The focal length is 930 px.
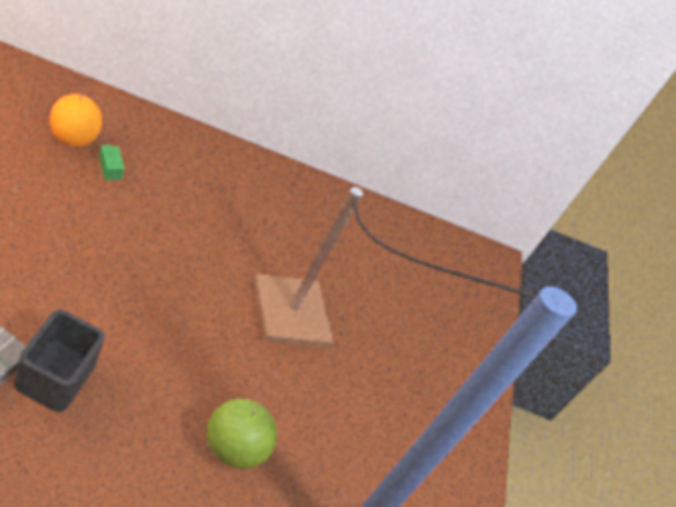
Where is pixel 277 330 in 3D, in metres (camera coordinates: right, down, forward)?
(-0.072, 0.094, 1.144)

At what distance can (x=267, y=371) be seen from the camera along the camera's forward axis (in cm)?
111.1

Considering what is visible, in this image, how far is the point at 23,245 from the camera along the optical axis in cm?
109.9

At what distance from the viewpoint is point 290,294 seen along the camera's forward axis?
1.197 meters

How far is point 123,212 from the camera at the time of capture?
120.8 cm

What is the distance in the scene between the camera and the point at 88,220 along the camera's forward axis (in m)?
1.173

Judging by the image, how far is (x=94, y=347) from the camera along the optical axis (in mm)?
969

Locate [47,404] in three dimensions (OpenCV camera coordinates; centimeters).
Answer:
(-30.4, 16.0, 94.5)

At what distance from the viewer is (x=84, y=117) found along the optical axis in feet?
4.009

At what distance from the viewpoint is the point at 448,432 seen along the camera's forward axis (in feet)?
2.665

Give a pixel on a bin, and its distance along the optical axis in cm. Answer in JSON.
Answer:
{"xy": [58, 357], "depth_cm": 99.9}
